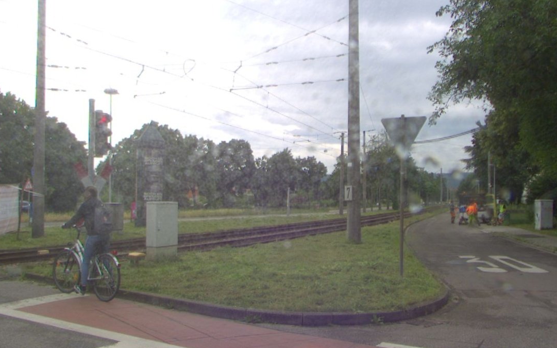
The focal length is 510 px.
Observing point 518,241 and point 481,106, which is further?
point 481,106

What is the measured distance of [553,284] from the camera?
1009cm

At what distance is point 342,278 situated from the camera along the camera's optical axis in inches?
356

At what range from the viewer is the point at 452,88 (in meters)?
25.3

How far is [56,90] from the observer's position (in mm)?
18949

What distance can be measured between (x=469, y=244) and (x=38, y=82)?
1775cm

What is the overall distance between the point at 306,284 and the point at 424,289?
1965mm

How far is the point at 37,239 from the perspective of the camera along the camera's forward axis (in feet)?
58.8

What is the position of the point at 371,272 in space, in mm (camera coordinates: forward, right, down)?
(10219, 1874, 1928)

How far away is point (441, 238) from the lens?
24068mm

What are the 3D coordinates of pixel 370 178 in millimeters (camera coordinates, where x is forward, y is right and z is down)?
(79746, 14374, 683)

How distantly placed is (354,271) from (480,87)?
58.0 ft

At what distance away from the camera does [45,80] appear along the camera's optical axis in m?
19.0

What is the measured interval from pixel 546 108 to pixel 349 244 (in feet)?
40.0

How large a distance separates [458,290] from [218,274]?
4497 millimetres

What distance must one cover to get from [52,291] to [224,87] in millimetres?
11464

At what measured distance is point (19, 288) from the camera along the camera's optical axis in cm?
851

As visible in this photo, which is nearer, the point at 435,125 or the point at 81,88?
the point at 81,88

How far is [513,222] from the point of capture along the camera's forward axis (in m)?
33.3

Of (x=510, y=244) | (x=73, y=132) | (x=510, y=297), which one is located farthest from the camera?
(x=73, y=132)

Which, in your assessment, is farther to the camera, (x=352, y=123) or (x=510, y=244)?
(x=510, y=244)

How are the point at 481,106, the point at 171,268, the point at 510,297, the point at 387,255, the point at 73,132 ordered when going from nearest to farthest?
the point at 510,297, the point at 171,268, the point at 387,255, the point at 481,106, the point at 73,132

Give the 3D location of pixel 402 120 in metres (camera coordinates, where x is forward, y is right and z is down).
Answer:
(9.37, 2.27, -0.94)
